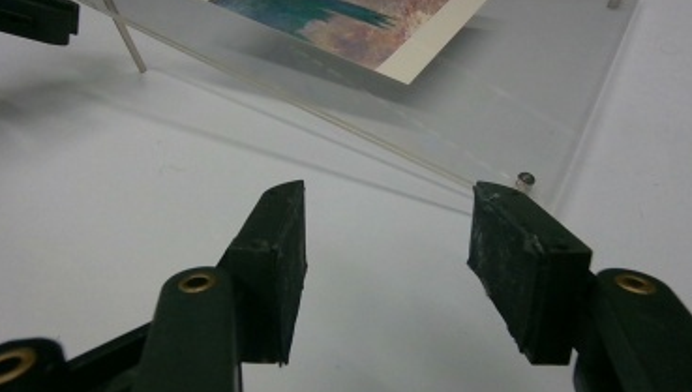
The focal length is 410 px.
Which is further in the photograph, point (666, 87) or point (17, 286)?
point (666, 87)

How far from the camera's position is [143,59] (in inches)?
14.10

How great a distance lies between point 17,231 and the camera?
223mm

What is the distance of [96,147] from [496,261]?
27.4cm

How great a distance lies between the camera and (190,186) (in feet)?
0.758

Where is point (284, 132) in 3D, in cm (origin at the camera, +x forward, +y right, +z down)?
(25.6, -3.9, -4.0)

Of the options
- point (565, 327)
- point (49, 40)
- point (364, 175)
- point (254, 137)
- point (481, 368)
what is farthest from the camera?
point (49, 40)

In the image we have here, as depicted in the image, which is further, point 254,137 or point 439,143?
point 254,137

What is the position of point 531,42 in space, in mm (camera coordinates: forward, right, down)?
(295, 137, -114)

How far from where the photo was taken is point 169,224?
212 mm

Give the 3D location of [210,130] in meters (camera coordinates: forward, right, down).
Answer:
(0.267, -0.088, -0.043)

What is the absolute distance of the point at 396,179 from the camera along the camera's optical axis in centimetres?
21.5

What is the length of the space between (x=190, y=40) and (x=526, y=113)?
299 mm

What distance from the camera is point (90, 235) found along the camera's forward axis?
214 mm

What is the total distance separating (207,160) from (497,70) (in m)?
0.200

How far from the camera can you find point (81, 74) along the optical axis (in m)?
0.350

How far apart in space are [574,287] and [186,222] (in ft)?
0.616

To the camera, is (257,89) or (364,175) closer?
(364,175)

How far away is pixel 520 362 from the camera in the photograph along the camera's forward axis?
0.144 meters

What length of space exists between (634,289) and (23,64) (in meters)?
0.487

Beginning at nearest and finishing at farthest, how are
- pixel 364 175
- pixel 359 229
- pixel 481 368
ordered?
pixel 481 368 < pixel 359 229 < pixel 364 175

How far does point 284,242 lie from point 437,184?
14.4cm

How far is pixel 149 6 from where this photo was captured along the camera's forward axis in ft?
1.477
